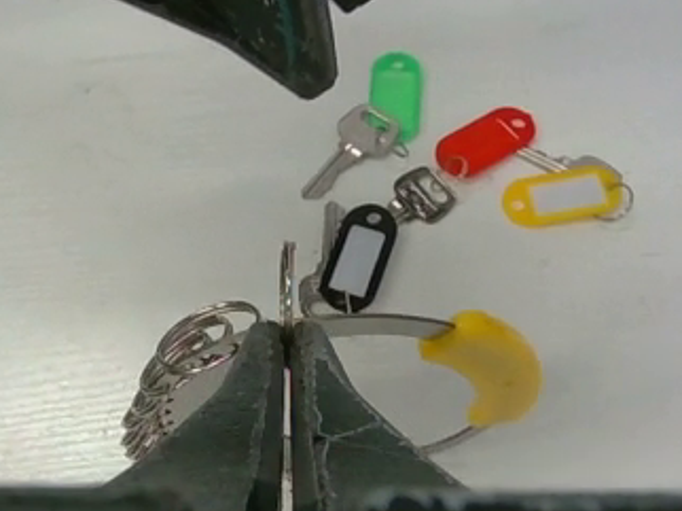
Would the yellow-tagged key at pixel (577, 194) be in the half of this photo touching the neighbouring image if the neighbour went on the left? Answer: No.
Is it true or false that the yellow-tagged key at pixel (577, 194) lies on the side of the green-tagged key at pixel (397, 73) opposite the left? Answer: True.
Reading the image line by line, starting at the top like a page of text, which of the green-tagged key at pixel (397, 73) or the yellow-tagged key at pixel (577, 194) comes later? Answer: The yellow-tagged key.
